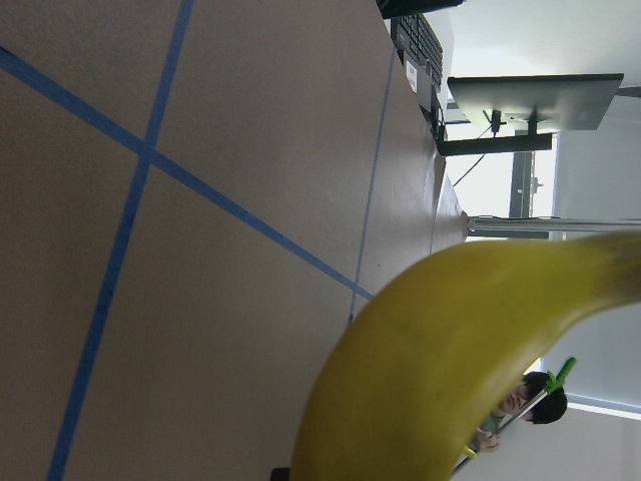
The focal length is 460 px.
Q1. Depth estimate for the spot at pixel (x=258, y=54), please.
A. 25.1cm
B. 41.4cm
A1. B

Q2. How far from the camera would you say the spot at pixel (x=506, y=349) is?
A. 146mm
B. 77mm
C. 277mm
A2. A

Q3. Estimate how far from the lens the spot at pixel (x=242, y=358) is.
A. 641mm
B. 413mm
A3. B

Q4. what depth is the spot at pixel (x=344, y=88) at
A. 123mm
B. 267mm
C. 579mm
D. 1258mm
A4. C

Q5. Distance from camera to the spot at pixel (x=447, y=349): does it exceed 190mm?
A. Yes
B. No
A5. B

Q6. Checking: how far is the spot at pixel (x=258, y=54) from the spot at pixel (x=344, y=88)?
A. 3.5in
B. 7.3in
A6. B

